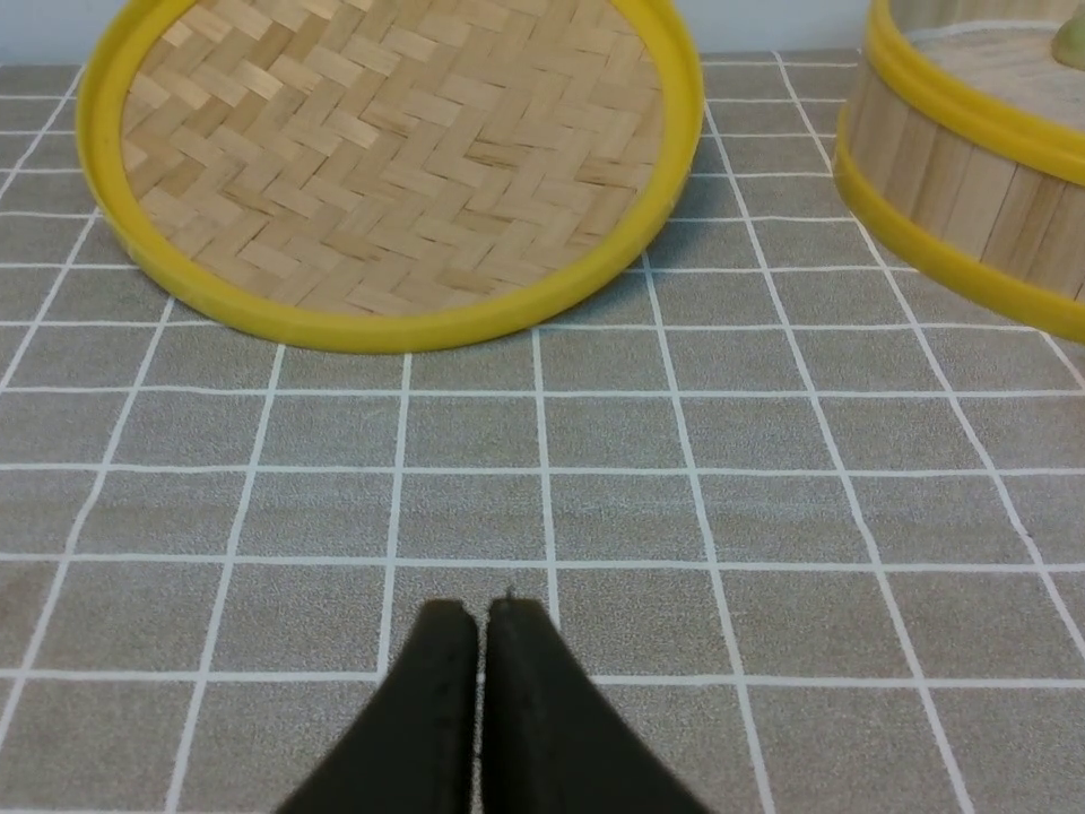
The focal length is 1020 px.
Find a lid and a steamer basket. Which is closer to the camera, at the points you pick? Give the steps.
Lid: at (389, 169), depth ≈ 43.5 cm
Steamer basket: at (979, 205), depth ≈ 38.3 cm
Compare the depths: 38.3 < 43.5
Answer: steamer basket
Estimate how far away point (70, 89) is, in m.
0.53
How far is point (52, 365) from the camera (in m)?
0.36
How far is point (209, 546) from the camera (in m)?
0.30
